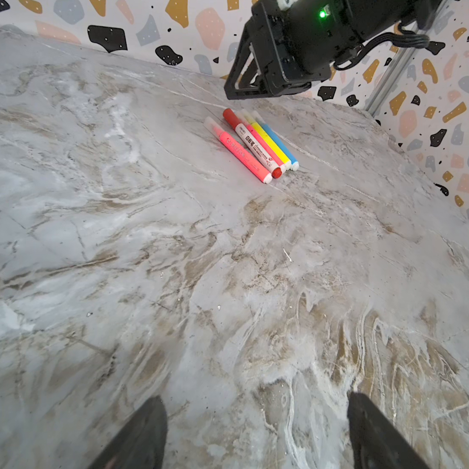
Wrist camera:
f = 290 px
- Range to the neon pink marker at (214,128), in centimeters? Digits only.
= 43.4
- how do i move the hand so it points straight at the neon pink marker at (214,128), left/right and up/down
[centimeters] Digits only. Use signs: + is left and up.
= [6.2, 4.7]
